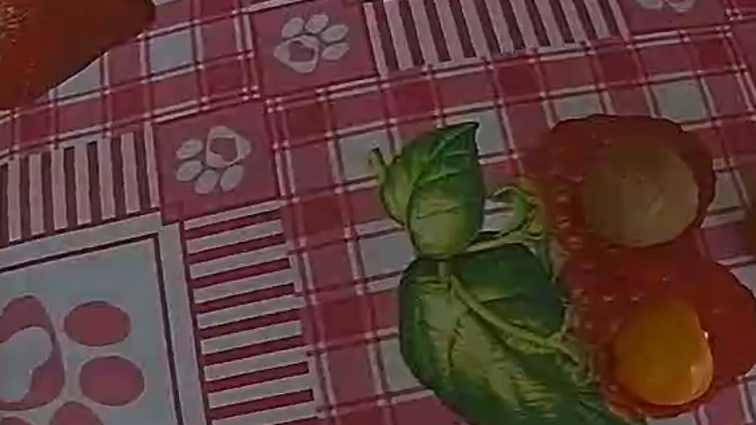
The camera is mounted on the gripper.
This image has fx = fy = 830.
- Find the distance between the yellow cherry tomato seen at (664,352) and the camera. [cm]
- Approximately 16.8 cm.
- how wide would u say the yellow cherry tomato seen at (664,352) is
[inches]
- Approximately 0.8 in.
